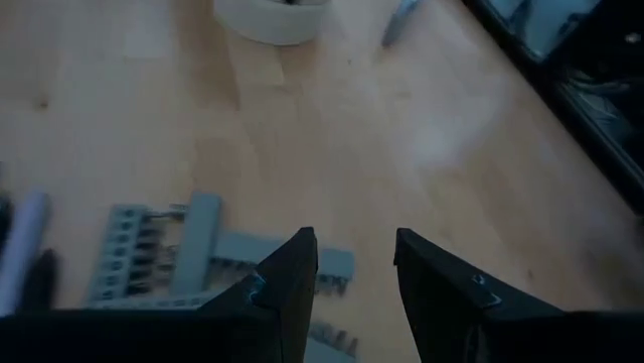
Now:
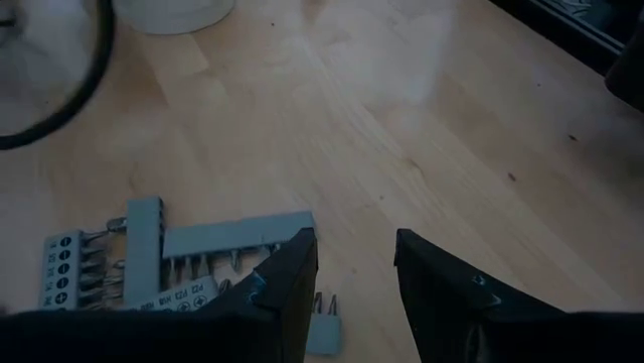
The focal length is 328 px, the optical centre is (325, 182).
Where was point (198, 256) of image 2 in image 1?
[243, 264]
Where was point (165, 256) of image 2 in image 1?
[214, 256]
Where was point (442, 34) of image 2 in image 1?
[495, 119]
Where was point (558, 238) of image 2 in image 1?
hidden
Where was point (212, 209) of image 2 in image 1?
[263, 221]
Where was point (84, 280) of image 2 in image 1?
[138, 255]
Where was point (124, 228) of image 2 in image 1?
[182, 215]
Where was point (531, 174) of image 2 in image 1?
[547, 276]
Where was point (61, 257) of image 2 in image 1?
[123, 227]
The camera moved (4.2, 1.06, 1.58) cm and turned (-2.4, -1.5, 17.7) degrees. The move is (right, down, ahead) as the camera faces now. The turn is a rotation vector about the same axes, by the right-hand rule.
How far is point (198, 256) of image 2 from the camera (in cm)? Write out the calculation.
In image 1: (243, 264)
Lens distortion: small
With the camera's turn undone = (243, 264) rotated by (2.4, 1.5, -17.7) degrees = (279, 269)
Disparity in x = 279 − 198 = 81 px
Pixels from centre = 279 − 325 = -46 px
Depth = (focal length × move right − pixels from centre × move ahead) / disparity = (328 × 4.2 − (-46) × 1.58) / 81 = (1377.6 − (-72.68)) / 81 = 1450.28 / 81 = 17.9 cm
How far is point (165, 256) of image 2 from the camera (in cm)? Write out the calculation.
In image 1: (214, 256)
Lens distortion: small
With the camera's turn undone = (214, 256) rotated by (2.4, 1.5, -17.7) degrees = (250, 270)
Disparity in x = 250 − 165 = 85 px
Pixels from centre = 250 − 325 = -75 px
Depth = (focal length × move right − pixels from centre × move ahead) / disparity = (328 × 4.2 − (-75) × 1.58) / 85 = (1377.6 − (-118.5)) / 85 = 1496.1 / 85 = 17.6 cm
